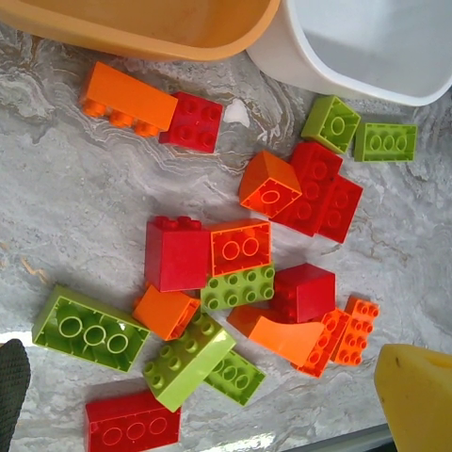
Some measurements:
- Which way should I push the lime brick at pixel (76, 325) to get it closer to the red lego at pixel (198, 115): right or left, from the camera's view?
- Right
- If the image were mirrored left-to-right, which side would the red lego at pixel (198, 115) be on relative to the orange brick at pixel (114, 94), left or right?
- Left
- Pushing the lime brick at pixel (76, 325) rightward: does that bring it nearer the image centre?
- Yes
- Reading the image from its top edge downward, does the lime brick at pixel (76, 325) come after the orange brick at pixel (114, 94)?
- Yes
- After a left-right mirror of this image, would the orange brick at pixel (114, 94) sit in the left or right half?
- Right
